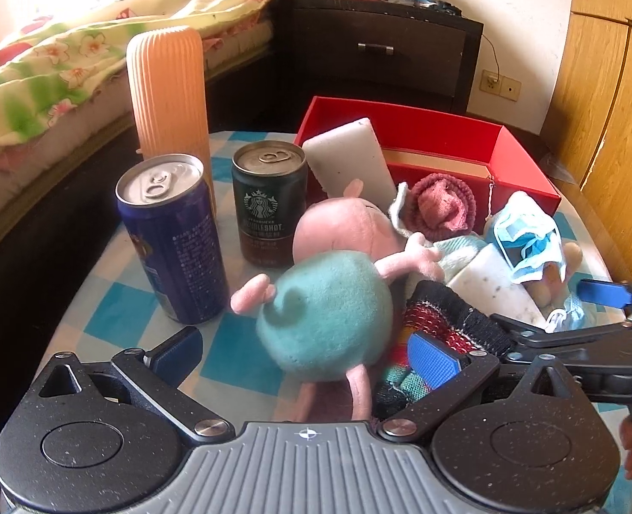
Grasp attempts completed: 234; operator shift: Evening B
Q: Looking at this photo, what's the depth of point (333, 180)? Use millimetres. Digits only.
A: 254
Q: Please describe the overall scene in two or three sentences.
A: A black gripper with blue pads faces a table covered with a blue and white checked cloth. On the table are two drink cans, a peach ribbed container, a pink and teal plush toy, knitted items, a blue face mask and an open red box. A bed with a floral cover, a dark drawer unit and a wooden panelled surface are visible around the table.
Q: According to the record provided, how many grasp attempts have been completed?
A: 234 grasp attempts
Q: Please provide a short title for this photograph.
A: Gripper Before a Cluttered Table
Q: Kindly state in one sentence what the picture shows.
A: The picture shows a robotic-style gripper in front of a table holding a soft toy, beverage cans, knitted items and a red box.
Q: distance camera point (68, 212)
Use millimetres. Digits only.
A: 271
